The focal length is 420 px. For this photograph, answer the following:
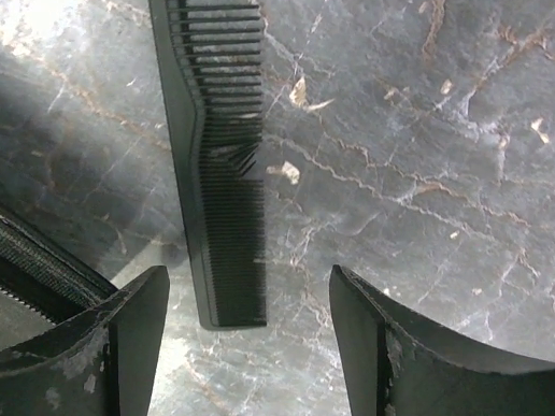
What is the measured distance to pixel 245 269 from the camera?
0.508 feet

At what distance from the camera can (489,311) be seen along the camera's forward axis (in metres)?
0.171

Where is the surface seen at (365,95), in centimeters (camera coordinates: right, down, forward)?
(2.5, -3.3, 12.4)

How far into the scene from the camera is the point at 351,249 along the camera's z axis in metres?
0.153

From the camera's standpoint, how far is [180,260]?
0.153m

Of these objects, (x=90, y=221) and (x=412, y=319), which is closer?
(x=412, y=319)

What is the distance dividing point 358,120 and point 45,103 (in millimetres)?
93

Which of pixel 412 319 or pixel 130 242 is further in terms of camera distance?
pixel 130 242

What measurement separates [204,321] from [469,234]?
4.15 inches

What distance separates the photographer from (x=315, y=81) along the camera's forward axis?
0.398 ft

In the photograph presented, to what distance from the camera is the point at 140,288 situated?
0.118 metres

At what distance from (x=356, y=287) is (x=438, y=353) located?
0.045 meters

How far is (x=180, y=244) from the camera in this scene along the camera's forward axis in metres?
0.150

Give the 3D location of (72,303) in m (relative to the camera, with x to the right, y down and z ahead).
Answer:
(-0.067, 0.031, 0.132)

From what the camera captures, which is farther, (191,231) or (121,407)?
(191,231)

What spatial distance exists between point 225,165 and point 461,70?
0.073 meters

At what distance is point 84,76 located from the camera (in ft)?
0.387

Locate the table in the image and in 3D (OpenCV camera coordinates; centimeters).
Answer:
(450, 122), at (5.1, -2.6, 12.9)
